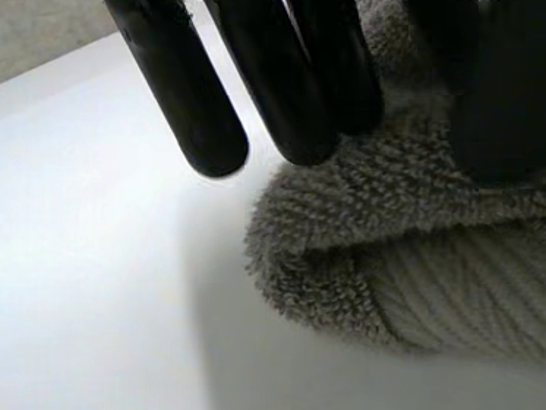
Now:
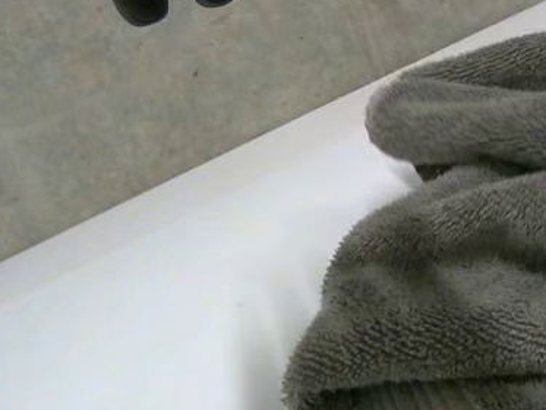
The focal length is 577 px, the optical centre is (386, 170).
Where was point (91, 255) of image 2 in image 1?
[23, 108]
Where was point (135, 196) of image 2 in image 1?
[81, 48]
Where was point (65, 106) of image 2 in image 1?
out of view
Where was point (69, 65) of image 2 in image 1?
out of view
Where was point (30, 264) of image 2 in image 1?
out of view
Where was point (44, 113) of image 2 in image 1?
out of view
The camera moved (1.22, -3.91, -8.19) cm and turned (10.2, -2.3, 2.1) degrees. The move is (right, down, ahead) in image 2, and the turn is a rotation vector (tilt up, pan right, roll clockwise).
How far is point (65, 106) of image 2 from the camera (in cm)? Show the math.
Match in image 1: out of view, so can't triangulate
Depth ≈ 62.7 cm
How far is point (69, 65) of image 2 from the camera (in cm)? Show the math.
Match in image 1: out of view, so can't triangulate
Depth ≈ 61.9 cm
